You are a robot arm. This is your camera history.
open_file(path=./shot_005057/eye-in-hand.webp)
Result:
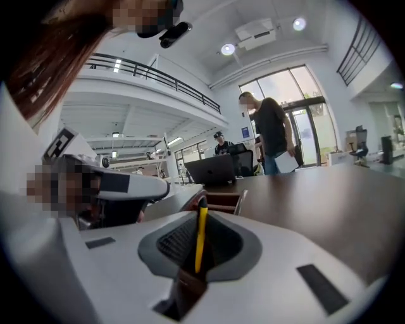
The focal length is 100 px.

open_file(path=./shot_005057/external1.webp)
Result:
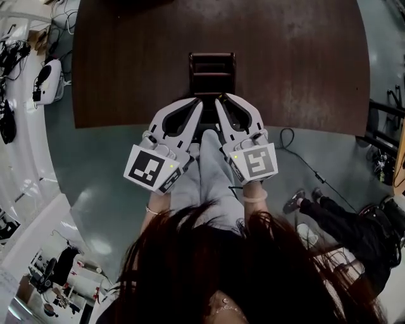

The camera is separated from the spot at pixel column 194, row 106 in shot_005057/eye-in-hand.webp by 2.47 m.
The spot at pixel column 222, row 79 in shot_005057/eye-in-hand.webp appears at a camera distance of 3.57 m.
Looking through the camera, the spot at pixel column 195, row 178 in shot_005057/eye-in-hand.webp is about 0.66 m away.
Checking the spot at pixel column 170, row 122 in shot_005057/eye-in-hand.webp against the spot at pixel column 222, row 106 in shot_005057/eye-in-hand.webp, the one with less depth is the spot at pixel column 170, row 122 in shot_005057/eye-in-hand.webp.
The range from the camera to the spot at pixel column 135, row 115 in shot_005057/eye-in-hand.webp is 2.10 m.
